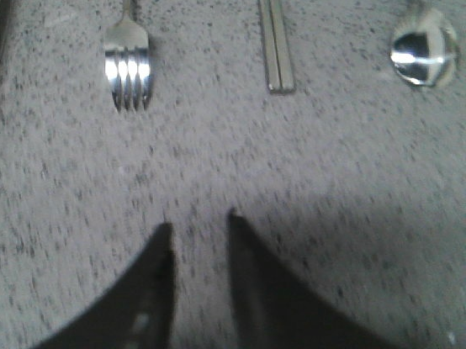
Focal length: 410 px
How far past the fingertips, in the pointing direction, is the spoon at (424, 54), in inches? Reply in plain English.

Looking down the gripper's axis, the fingertips are behind the spoon at (424, 54) by 5.4 inches.

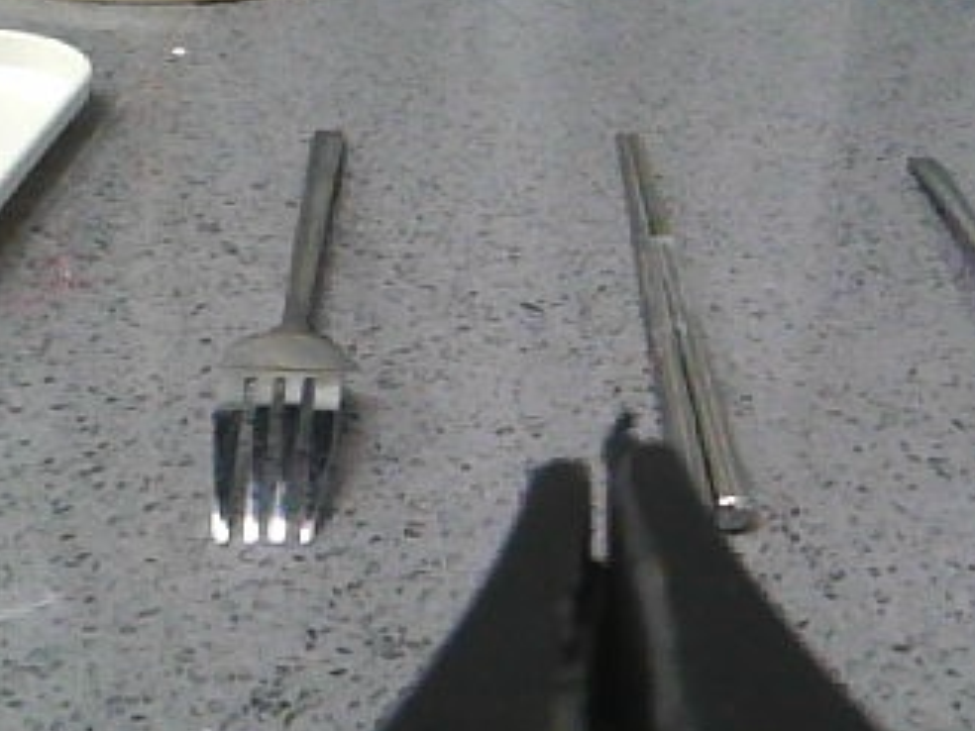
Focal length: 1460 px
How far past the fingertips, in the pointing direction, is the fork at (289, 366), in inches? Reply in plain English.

Looking down the gripper's axis, the fingertips are behind the fork at (289, 366) by 6.3 inches.

